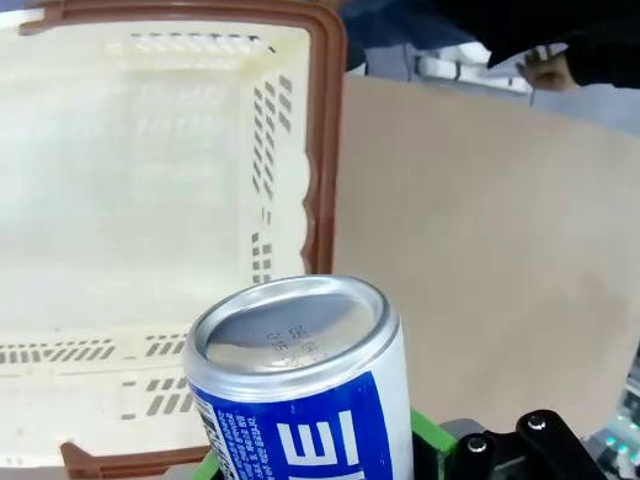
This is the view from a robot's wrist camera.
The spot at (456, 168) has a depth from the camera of 49.0 cm.
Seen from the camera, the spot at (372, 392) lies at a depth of 8.6 cm.
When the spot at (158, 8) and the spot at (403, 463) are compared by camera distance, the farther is the spot at (158, 8).
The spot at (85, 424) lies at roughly 23.9 cm from the camera.
